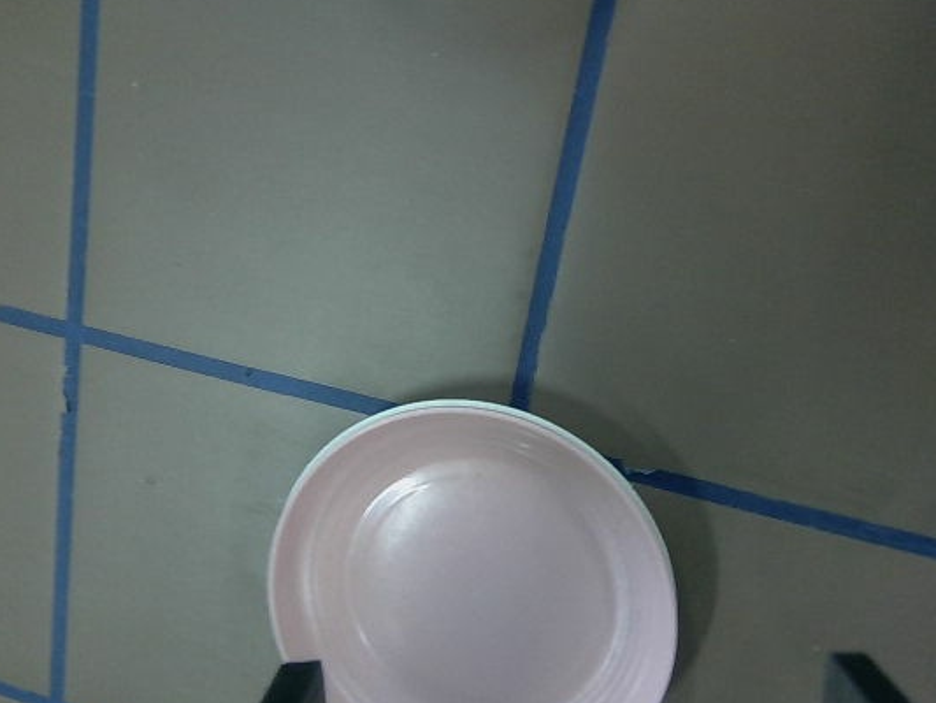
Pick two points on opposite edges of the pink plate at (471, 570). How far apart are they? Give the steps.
Physical size ≈ 20.1 cm
Edges: (271, 601), (675, 601)
Apparent size = 675 - 271 = 404 px
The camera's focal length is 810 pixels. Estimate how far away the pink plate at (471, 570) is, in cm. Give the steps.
Depth = focal length × physical size / apparent size = 810 × 20.1 / 404 = 40.3 cm
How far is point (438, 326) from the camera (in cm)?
39.9
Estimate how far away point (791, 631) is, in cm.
40.2
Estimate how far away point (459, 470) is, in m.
0.41
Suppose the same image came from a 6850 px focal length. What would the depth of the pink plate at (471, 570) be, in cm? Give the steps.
Depth = focal length × physical size / apparent size = 6850 × 20.1 / 404 = 340.8 cm
